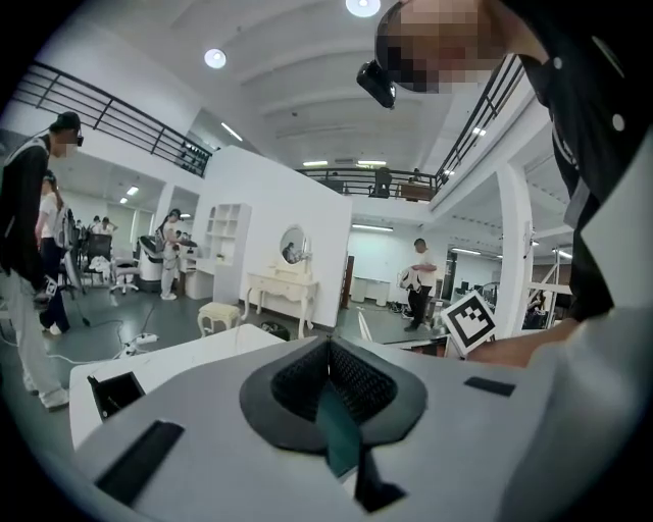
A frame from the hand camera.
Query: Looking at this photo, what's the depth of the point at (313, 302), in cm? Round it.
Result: 224
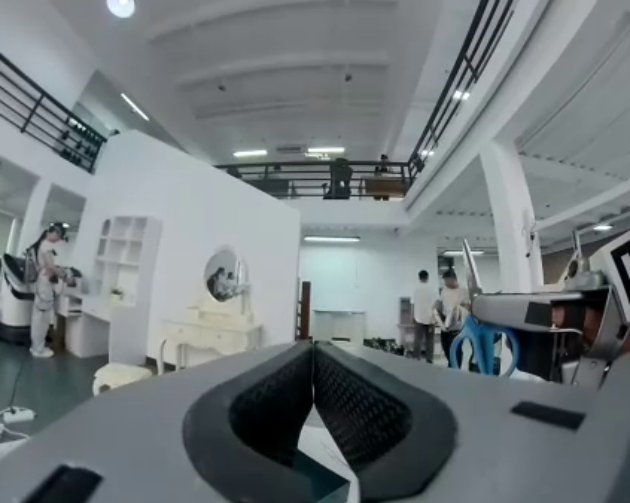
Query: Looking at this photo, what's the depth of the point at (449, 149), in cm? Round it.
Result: 200
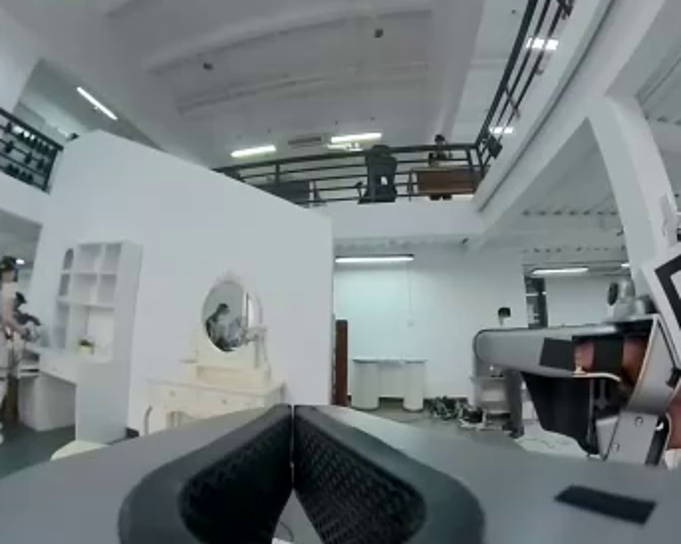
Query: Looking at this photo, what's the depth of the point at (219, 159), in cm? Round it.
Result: 708
